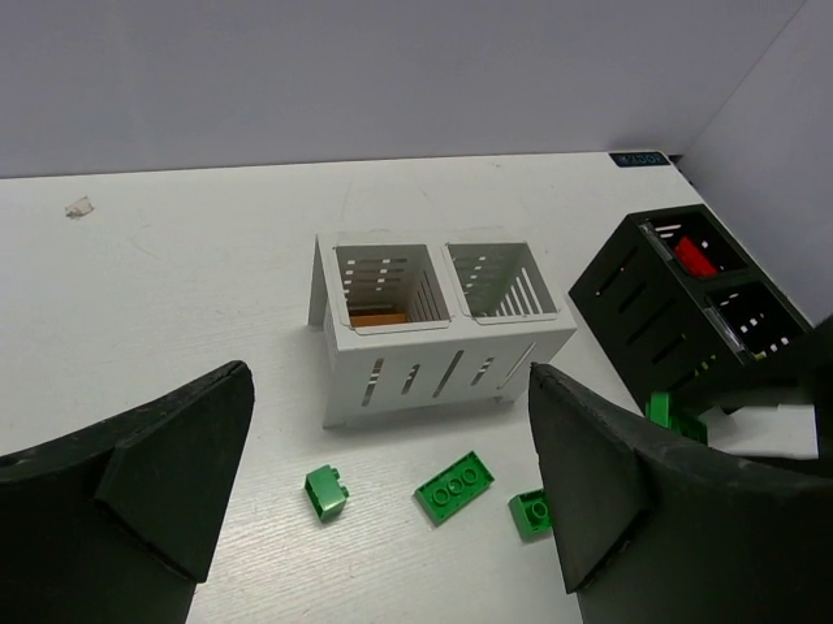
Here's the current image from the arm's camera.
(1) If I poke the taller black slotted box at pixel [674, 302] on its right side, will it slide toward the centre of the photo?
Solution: yes
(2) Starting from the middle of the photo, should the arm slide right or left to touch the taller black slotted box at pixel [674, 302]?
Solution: right
